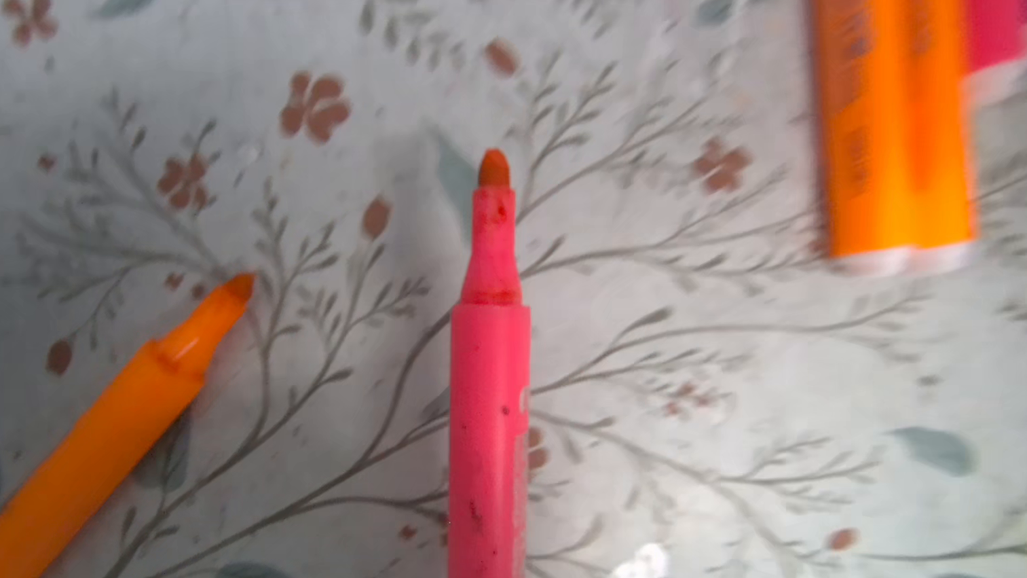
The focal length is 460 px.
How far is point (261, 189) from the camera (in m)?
0.113
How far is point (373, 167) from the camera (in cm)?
11.4
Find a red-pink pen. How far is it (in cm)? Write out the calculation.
Position in the image: (489, 319)
Opposite edges: (449, 457), (525, 458)
Apparent size = √((525 − 449)² + (458 − 457)²) = 76 px
Actual size ≈ 1.4 cm
Distance from the camera = focal length × actual size / apparent size = 460 × 1.4 / 76 = 8.5 cm
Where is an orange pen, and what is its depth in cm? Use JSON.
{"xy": [9, 554], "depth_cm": 10.0}
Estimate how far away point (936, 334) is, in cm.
12.5
